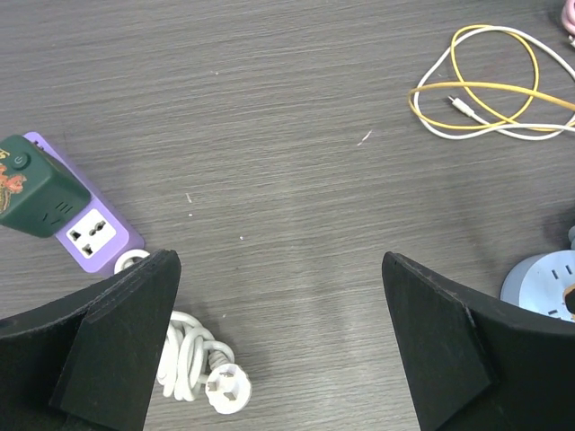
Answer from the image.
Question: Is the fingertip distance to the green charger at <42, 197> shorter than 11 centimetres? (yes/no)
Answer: No.

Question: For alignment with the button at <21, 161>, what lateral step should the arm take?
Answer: Left 19.6 centimetres.

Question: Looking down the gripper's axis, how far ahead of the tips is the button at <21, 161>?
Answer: 12.0 centimetres.

